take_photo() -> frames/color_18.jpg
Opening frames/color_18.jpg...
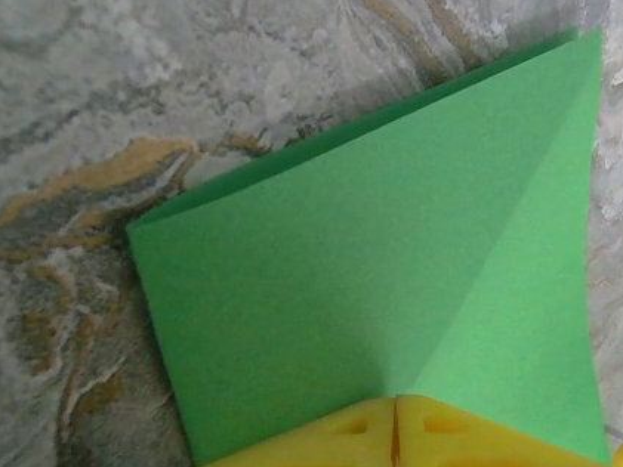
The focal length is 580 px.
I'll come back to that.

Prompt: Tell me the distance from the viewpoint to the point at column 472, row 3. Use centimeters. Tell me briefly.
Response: Looks like 8.5 cm.

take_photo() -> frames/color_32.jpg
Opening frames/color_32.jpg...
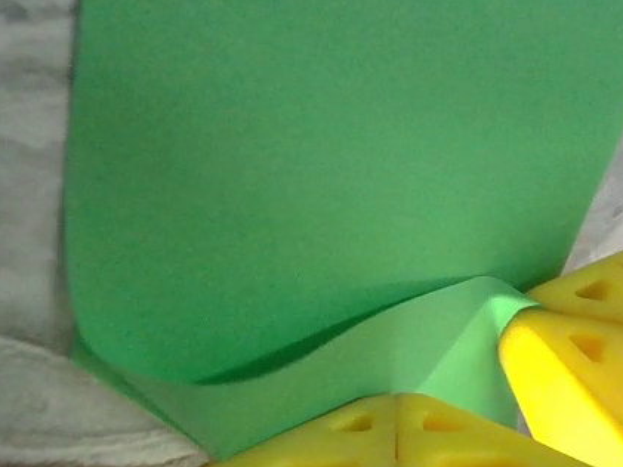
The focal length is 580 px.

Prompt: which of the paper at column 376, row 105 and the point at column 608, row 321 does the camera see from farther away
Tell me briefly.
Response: The point at column 608, row 321, I'd say.

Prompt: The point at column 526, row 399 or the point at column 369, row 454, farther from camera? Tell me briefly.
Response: The point at column 526, row 399.

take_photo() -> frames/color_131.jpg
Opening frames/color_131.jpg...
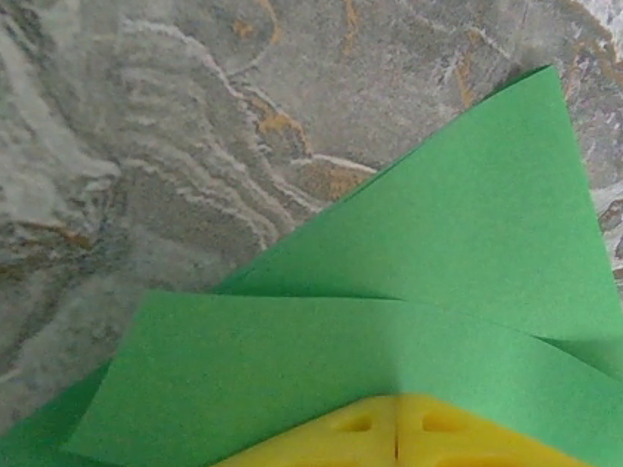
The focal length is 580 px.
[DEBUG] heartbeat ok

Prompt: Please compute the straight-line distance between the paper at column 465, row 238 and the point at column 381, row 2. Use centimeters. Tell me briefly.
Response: Estimated: 3.6 cm.

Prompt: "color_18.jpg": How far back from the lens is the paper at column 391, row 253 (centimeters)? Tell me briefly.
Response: Looks like 8.4 cm.

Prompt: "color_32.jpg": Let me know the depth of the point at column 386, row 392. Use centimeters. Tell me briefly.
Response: The point at column 386, row 392 sits about 9.3 cm away.

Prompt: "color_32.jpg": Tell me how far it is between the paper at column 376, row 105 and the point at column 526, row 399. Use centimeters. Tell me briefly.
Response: 6.7 cm

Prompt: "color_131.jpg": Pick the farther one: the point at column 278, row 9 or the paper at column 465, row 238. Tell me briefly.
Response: The paper at column 465, row 238 is further away.

